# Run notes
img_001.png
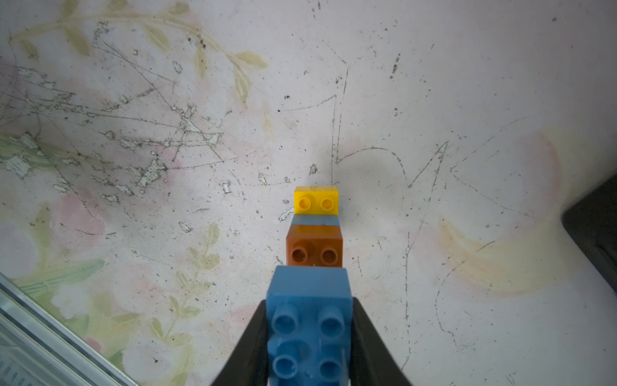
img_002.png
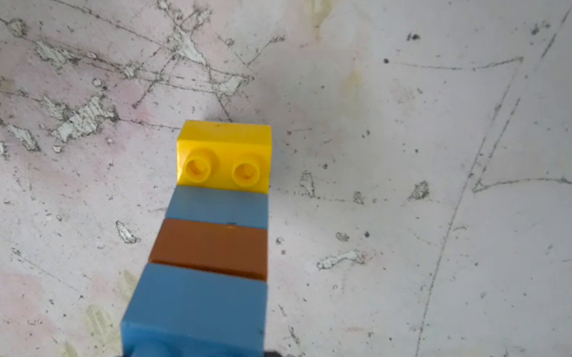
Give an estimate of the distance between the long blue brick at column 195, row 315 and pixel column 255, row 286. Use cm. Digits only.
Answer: 1.7
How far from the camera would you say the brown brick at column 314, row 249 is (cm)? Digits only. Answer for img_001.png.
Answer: 12.0
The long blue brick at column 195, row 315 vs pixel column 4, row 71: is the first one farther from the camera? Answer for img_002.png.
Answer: nope
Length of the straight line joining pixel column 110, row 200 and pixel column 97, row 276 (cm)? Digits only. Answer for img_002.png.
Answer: 4.5
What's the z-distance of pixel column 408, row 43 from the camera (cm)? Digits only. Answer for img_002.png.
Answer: 19.0
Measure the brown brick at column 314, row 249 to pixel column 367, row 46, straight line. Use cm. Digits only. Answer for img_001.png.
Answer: 16.6
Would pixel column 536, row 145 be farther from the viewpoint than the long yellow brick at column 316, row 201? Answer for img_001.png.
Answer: yep
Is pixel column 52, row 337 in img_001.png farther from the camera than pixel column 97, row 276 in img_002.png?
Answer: yep
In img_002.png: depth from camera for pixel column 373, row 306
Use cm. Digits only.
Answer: 23.2
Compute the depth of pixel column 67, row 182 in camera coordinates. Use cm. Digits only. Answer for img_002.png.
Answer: 19.9
